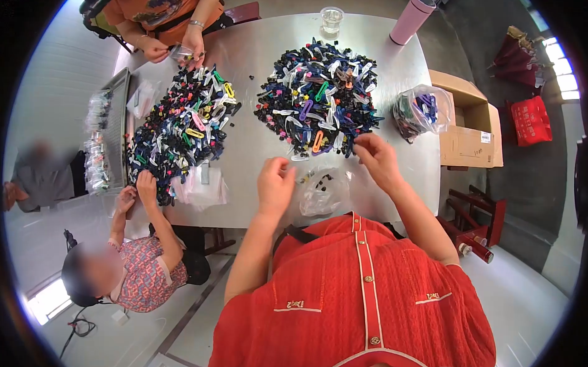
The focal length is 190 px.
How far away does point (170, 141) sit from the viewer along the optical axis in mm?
527

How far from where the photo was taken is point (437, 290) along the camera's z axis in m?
0.170

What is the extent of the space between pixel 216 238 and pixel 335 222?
42.55 inches

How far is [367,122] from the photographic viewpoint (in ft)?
1.547

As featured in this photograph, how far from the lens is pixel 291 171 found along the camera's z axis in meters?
0.412

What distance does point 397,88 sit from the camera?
0.455 metres

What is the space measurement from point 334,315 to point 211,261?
1363 millimetres

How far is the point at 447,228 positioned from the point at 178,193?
1415 mm

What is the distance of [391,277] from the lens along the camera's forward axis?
0.656 ft

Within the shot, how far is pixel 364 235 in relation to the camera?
1.017ft

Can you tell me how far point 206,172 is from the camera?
541 millimetres

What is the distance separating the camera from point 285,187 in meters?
0.386

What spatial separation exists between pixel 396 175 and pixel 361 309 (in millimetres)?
258

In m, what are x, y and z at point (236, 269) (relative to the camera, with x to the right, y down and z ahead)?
(-0.119, 0.177, 0.357)

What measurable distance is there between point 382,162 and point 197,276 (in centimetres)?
94.6

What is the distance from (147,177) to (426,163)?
90.9cm

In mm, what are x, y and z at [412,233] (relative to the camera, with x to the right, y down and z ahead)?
(243, 103, 332)

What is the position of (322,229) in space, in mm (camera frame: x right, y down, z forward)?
(61, 98, 401)
